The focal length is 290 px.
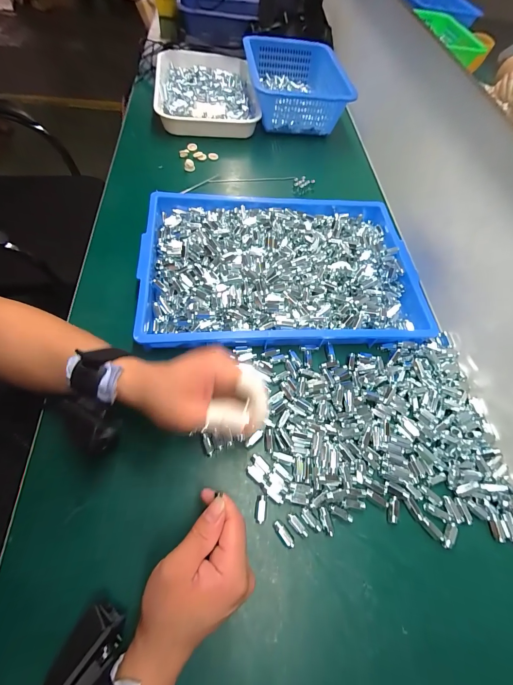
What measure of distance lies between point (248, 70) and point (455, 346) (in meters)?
0.91

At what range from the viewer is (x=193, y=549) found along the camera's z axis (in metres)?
0.25

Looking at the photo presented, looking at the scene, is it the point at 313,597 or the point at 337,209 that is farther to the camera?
the point at 337,209

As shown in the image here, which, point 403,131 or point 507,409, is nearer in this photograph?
point 507,409

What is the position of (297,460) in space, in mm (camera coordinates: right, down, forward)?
(49, 142, 354)

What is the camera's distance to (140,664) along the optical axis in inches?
8.58

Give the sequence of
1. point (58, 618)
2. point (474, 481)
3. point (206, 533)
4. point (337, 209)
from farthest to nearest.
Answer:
point (337, 209) → point (474, 481) → point (58, 618) → point (206, 533)

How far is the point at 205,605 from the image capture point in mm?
227

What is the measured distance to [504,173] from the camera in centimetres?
38.7

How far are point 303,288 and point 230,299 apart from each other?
0.12 metres

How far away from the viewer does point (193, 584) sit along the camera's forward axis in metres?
0.23

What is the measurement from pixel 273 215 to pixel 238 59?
2.081 feet

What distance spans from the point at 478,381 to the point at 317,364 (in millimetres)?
225

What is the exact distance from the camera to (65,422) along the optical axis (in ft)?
1.18

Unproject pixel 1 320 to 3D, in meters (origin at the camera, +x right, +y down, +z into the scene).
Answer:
(-0.271, -0.023, 0.312)

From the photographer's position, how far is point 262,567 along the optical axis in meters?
0.31

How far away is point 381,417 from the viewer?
15.48 inches

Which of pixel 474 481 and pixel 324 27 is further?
pixel 324 27

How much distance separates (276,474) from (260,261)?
0.30m

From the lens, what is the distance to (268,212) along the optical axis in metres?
0.52

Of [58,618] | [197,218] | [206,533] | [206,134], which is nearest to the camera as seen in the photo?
[206,533]

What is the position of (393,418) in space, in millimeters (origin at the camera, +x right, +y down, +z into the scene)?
(184, 102, 396)

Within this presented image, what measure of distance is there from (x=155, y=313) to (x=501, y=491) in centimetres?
49.2
